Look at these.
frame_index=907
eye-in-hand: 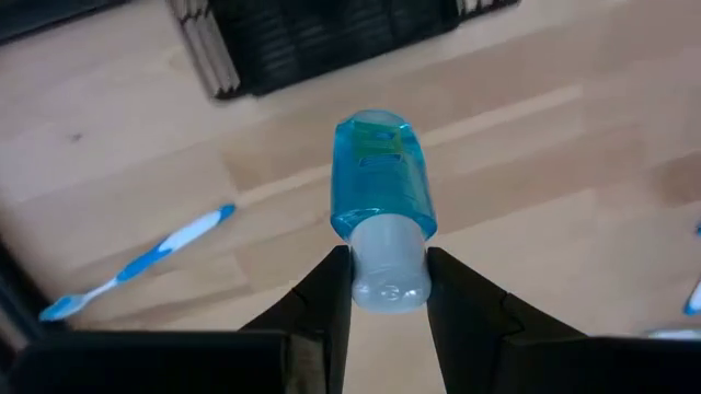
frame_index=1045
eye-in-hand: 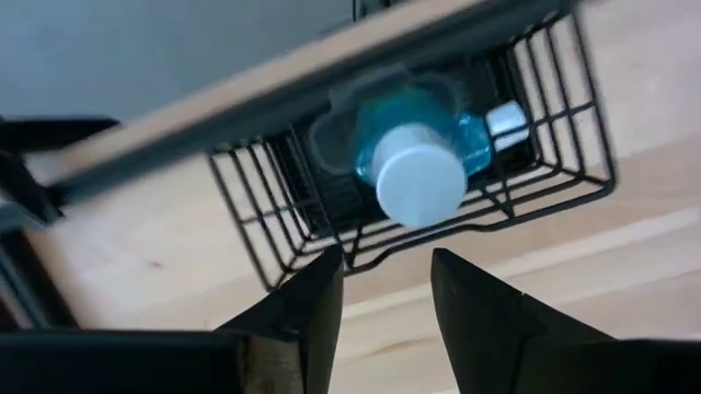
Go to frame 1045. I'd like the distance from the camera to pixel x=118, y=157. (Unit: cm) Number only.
24.6
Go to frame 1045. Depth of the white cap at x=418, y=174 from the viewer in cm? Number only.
8.6
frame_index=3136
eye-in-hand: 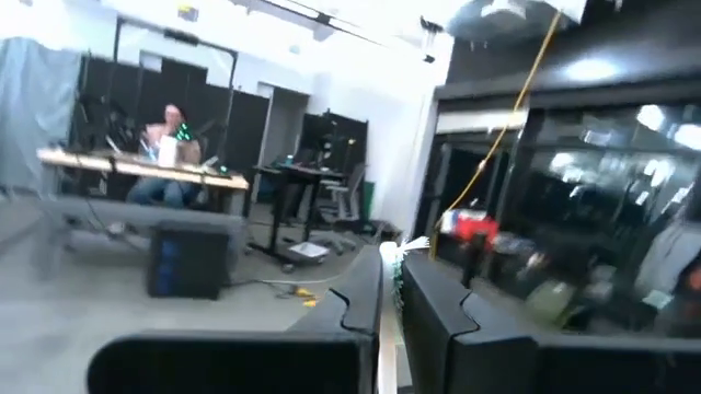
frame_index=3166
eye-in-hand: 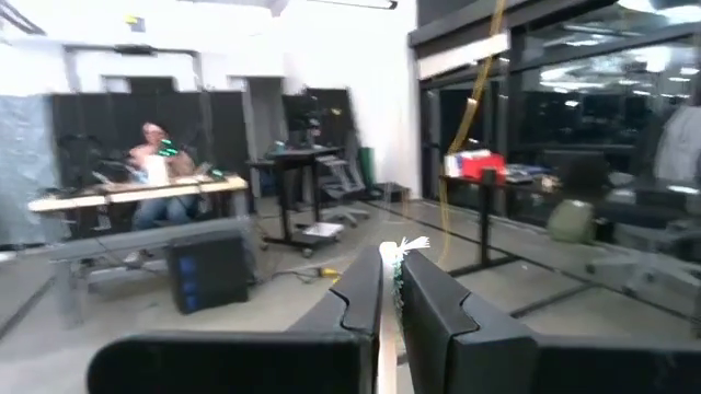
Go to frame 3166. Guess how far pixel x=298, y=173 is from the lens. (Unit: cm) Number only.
395.1
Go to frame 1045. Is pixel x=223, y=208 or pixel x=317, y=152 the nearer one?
pixel x=317, y=152
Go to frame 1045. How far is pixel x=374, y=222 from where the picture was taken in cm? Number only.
24.1
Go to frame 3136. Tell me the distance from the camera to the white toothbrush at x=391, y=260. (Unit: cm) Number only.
9.8
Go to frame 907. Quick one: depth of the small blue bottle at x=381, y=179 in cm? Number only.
11.9
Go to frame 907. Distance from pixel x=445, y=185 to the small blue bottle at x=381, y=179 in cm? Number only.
19.1
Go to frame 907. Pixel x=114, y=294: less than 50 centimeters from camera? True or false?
true
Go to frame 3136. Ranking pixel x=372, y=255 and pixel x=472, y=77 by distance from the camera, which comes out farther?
pixel x=472, y=77
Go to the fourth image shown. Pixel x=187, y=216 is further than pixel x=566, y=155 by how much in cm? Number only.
83.0
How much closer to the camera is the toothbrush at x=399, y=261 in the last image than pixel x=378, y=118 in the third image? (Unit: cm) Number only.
502.5
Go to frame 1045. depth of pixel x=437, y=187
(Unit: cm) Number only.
8.6
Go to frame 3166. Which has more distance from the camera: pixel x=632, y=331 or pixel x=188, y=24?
pixel x=188, y=24
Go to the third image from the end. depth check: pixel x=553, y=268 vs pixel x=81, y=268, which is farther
pixel x=81, y=268
